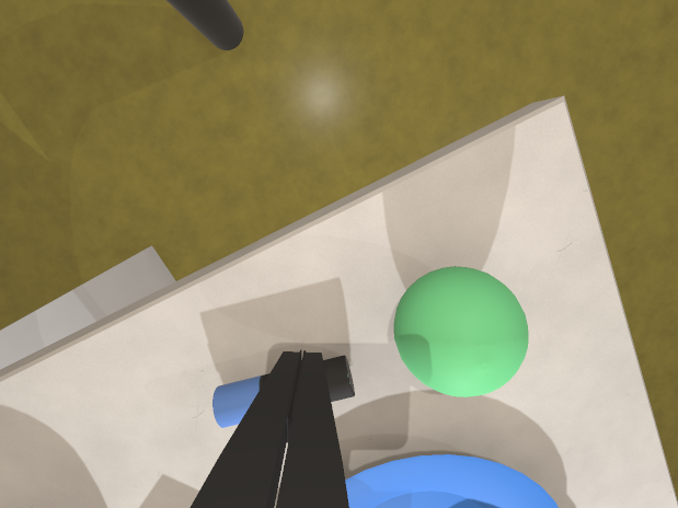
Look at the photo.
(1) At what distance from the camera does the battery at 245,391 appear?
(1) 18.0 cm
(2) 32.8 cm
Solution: 1
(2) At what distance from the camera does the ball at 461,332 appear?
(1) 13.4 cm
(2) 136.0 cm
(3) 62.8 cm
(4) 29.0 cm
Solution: 1
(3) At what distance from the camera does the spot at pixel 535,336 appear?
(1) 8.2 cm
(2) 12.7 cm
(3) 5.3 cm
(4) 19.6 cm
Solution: 4
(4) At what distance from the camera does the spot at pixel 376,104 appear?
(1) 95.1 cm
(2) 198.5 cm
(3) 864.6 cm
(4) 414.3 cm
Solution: 1
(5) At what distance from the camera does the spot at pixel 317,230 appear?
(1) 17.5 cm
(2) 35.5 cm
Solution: 1
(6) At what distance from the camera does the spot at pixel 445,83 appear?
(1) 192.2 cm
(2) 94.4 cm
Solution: 2
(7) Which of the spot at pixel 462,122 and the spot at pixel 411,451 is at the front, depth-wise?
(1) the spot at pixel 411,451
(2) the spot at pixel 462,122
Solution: 1
